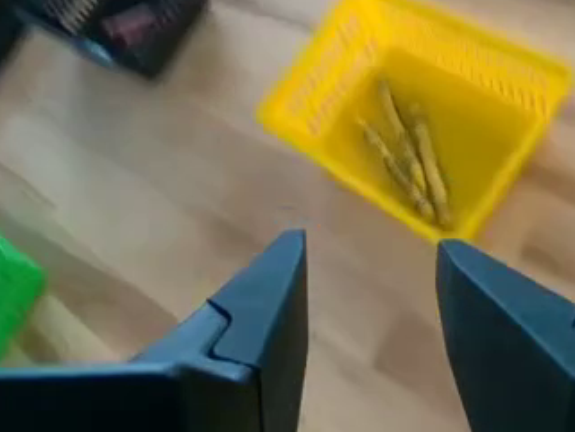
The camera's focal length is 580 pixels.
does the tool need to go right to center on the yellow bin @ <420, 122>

yes

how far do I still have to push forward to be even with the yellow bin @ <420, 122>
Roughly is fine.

25 centimetres

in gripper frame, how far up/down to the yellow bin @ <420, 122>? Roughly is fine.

5 centimetres down

